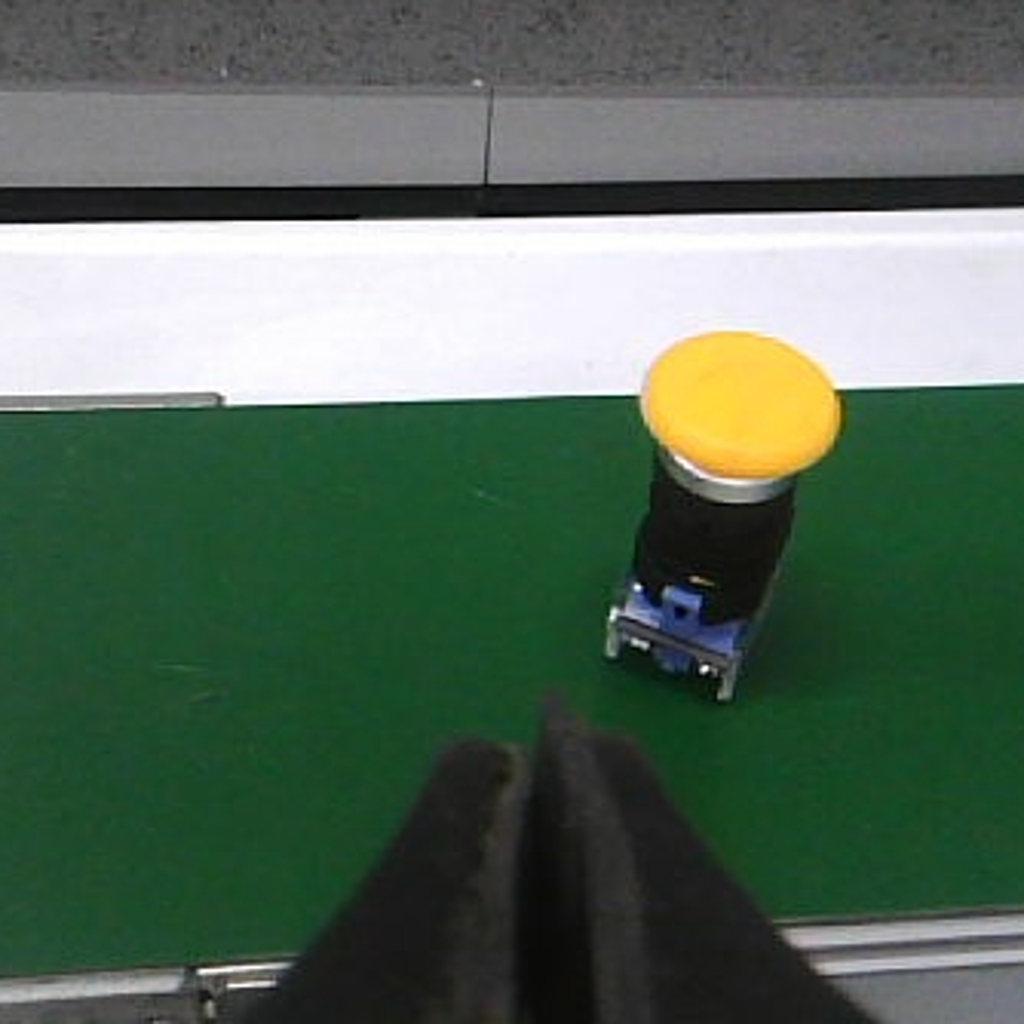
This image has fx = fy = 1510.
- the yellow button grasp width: 37 millimeters.
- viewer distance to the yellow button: 285 millimeters.
